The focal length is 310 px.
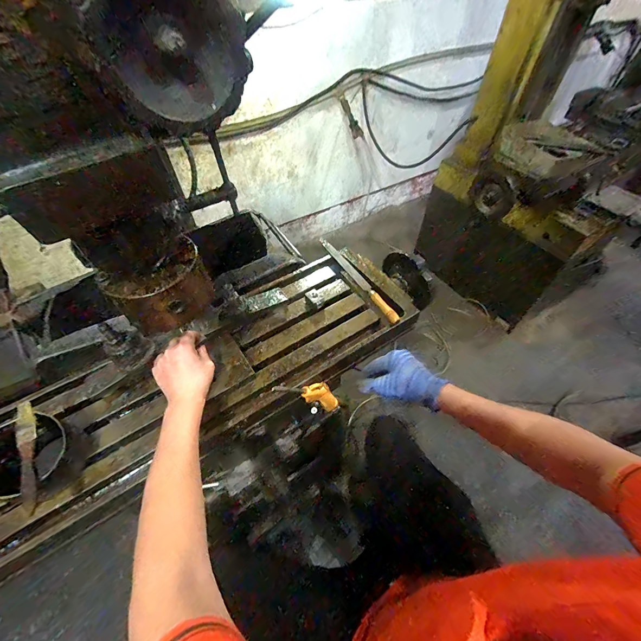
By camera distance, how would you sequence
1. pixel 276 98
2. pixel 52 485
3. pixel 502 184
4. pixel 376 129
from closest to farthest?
pixel 52 485
pixel 502 184
pixel 276 98
pixel 376 129

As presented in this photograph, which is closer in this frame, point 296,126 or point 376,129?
point 296,126

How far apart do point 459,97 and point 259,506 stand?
2490 millimetres

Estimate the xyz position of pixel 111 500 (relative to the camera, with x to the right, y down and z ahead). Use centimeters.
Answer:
(-30.4, 26.2, 44.9)

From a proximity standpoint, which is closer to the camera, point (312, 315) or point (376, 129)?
point (312, 315)

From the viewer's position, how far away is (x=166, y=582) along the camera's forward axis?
0.821 ft

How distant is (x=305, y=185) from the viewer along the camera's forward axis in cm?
186.7

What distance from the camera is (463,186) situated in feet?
5.03

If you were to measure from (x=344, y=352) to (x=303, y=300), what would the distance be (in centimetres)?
13.9

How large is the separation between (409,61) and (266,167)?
1065 mm

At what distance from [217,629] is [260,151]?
5.644 ft

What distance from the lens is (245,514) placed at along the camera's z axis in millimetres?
565

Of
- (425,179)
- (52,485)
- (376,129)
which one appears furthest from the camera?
(425,179)

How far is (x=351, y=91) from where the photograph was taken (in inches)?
60.15

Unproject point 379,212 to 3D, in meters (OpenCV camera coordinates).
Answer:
(0.440, -0.797, 2.284)

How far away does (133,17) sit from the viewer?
20.0cm

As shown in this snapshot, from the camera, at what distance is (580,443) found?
36.8 cm

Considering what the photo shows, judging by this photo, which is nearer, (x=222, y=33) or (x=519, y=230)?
(x=222, y=33)

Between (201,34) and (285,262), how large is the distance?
463mm

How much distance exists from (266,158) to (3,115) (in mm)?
1550

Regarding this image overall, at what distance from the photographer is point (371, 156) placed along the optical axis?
6.296 ft

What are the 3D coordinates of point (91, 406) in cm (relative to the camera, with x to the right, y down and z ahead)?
(-36.8, 13.8, 49.6)

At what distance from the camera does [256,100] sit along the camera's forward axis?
1.38 metres
